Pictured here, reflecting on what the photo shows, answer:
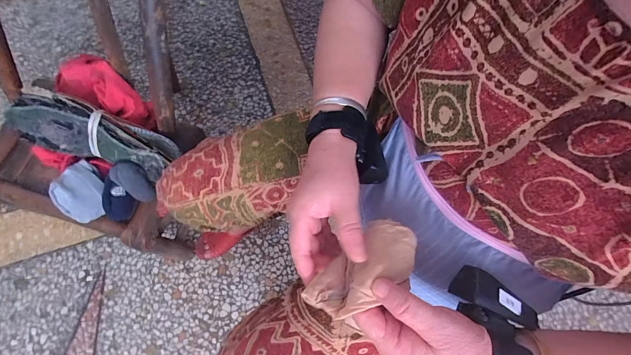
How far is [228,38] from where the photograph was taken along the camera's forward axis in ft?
3.51

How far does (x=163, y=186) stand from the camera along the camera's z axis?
1.328ft

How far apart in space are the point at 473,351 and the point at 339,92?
0.24 meters

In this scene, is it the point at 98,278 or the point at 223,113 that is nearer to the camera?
the point at 98,278

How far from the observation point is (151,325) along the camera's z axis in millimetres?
778

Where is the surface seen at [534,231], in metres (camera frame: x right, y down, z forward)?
(0.173, 0.043, 0.241)

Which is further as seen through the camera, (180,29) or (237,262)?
(180,29)

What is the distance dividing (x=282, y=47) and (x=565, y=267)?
40.08 inches

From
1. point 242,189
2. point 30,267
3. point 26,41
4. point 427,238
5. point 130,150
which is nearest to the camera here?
point 427,238

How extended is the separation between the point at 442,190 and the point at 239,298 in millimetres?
663

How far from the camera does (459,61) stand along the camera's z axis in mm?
252

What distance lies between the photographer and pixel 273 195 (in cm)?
43.4

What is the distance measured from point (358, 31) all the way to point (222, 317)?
743 mm

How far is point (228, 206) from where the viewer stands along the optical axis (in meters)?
0.41

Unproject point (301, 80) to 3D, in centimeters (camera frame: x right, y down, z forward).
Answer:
(-4.7, -32.4, 102.0)

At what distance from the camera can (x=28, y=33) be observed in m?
1.02

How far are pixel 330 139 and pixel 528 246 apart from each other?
0.19 meters

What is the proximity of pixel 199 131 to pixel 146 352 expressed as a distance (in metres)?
0.57

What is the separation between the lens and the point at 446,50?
0.831 ft

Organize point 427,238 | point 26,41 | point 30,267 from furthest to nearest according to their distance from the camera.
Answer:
point 26,41
point 30,267
point 427,238

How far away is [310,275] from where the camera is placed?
0.26 metres

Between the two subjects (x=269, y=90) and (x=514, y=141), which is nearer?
(x=514, y=141)

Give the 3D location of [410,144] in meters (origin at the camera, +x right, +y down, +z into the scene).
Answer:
(0.107, -0.037, 0.346)
